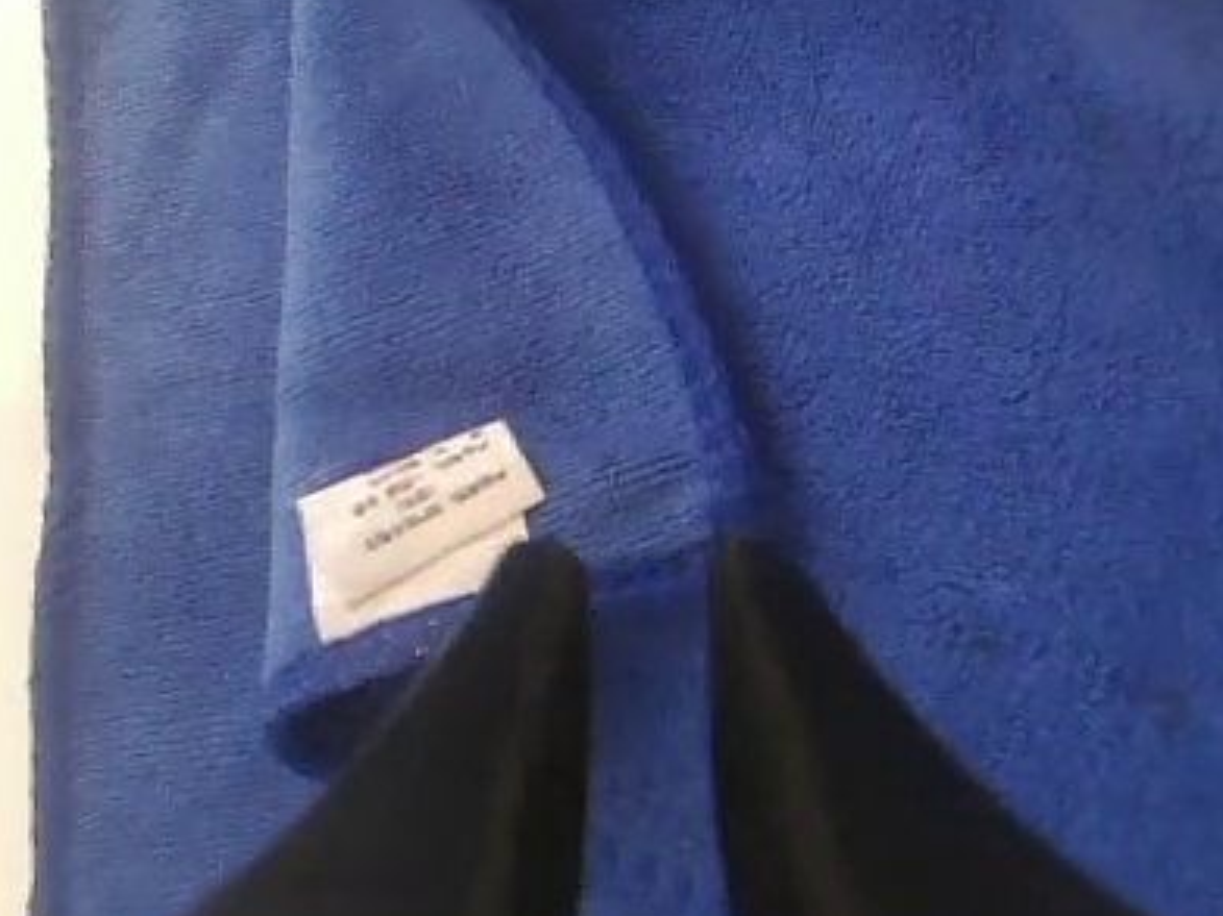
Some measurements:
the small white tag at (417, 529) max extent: 0.03 meters
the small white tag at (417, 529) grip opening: 0.02 meters
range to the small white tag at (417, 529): 0.18 meters
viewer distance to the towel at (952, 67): 0.18 meters
